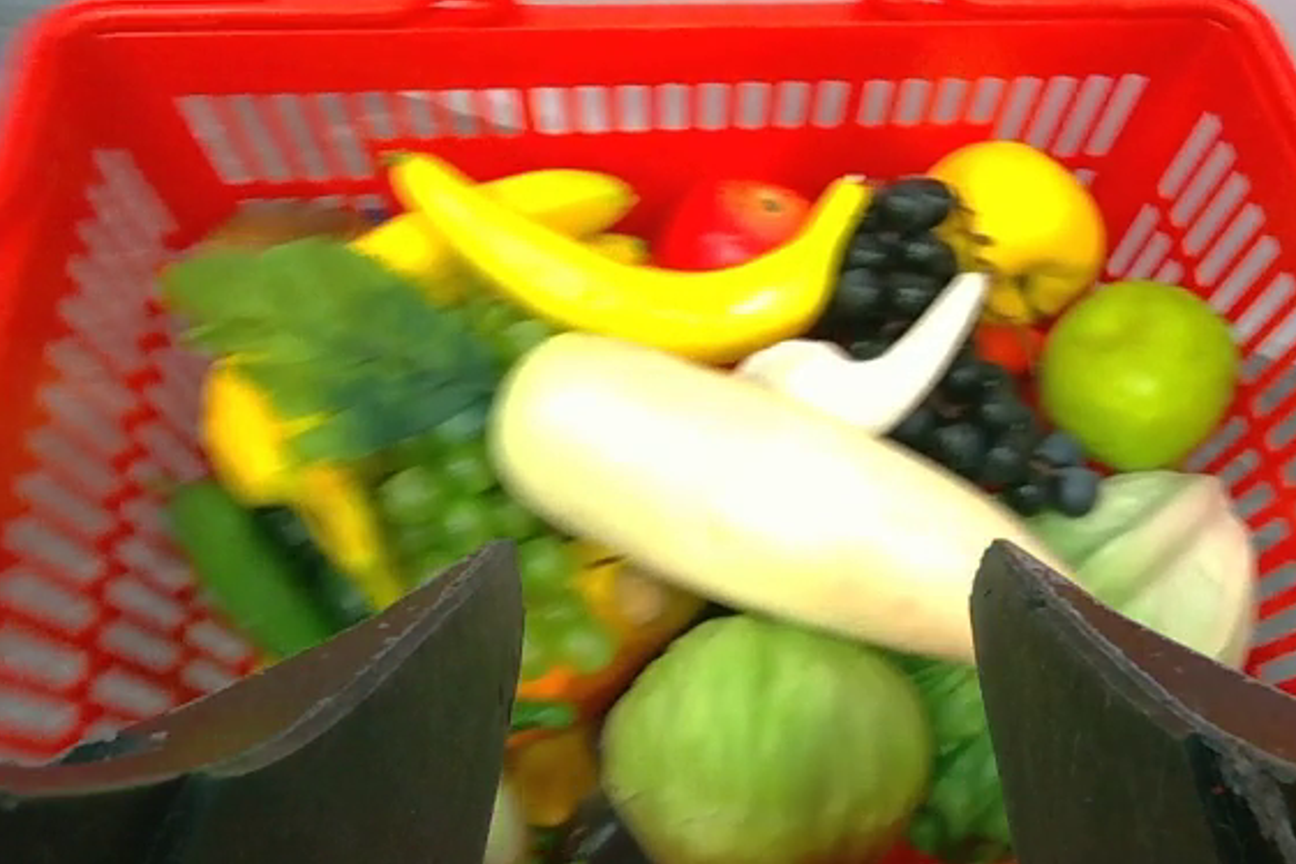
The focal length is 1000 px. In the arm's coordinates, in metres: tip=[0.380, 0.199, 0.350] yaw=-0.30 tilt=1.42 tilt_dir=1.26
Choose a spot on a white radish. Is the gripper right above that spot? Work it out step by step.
White radish: pixel (786, 514)
Where the gripper would land: (707, 779)
Offset right in the image ≈ 0.020 m
Offset up in the image ≈ 0.070 m
Image right, in the arm's axes = (cos(yaw), sin(yaw)) = (cos(-0.30), sin(-0.30)) = (0.955, -0.296)
Image up, in the arm's axes = (-sin(yaw), cos(yaw)) = (0.296, 0.955)
Move = offset right * image right + offset up * image up = 0.020 * (0.955, -0.296) + 0.070 * (0.296, 0.955) = (0.040, 0.061) m
Goal = tip + move = (0.380, 0.199) + (0.040, 0.061) = (0.420, 0.260) m
Distance to move = sqrt(0.040^2 + 0.061^2) = 0.073 m
Lined up (within 0.02 m)? 0.073 >= 0.02, so no
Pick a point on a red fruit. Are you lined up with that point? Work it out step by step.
Red fruit: pixel (738, 218)
Where the gripper would land: (707, 779)
Offset right in the image ≈ 0.006 m
Offset up in the image ≈ 0.210 m
Image right, in the arm's axes = (cos(yaw), sin(yaw)) = (cos(-0.30), sin(-0.30)) = (0.955, -0.296)
Image up, in the arm's axes = (-sin(yaw), cos(yaw)) = (0.296, 0.955)
Move = offset right * image right + offset up * image up = 0.006 * (0.955, -0.296) + 0.210 * (0.296, 0.955) = (0.068, 0.199) m
Goal = tip + move = (0.380, 0.199) + (0.068, 0.199) = (0.448, 0.398) m
Distance to move = sqrt(0.068^2 + 0.199^2) = 0.210 m
Lined up (within 0.02 m)? 0.210 >= 0.02, so no
